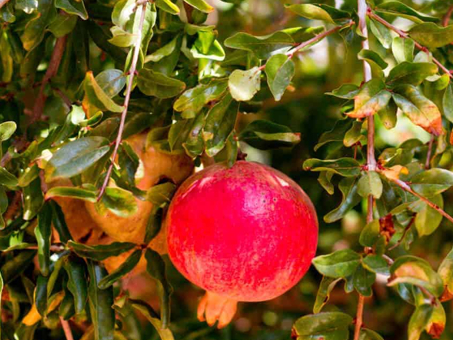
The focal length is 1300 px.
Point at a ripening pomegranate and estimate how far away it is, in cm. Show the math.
Pixel: (240, 235)
Opposite edges: (198, 316), (283, 175)
Apparent size = sqrt((283 - 198)**2 + (316 - 175)**2) = 165 px
Physical size ~ 9.5 cm
Depth = focal length * physical size / apparent size = 1300 * 9.5 / 165 = 74.8 cm
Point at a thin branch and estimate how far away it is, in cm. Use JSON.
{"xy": [128, 79], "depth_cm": 73.1}
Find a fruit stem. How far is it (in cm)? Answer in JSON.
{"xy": [372, 123], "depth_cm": 73.1}
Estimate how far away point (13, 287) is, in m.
0.841
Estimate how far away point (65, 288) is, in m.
0.783
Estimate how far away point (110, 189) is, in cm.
70.5
